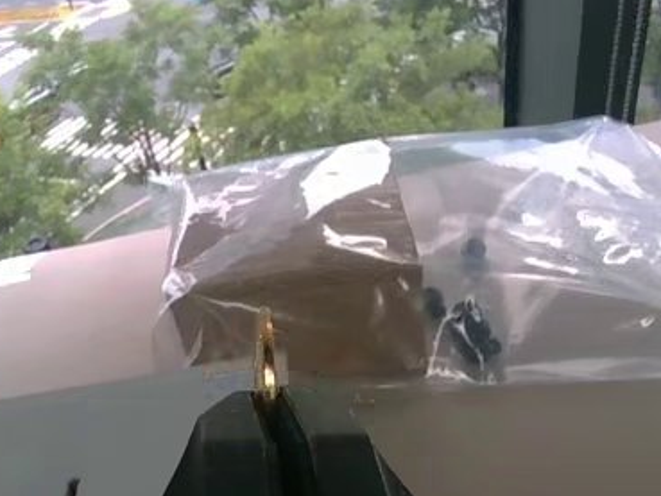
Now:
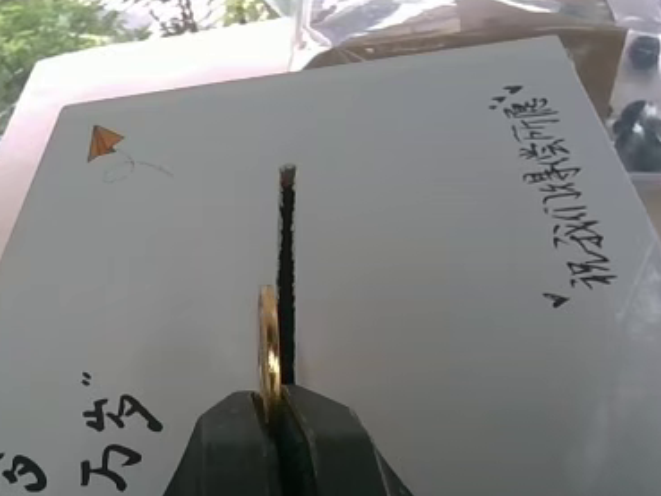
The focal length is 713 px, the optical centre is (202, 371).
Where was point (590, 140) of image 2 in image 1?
hidden
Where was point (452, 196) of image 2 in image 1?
out of view
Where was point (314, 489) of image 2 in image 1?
on the gripper
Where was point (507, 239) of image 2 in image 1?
out of view
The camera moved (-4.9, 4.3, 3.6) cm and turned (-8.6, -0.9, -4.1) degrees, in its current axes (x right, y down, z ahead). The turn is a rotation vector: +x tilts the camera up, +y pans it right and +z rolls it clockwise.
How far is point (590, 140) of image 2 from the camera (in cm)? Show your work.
Same point in image 1: hidden, so can't triangulate
Estimated depth ≈ 13.0 cm
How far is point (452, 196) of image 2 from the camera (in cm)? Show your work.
Same point in image 1: out of view, so can't triangulate
Estimated depth ≈ 12.7 cm
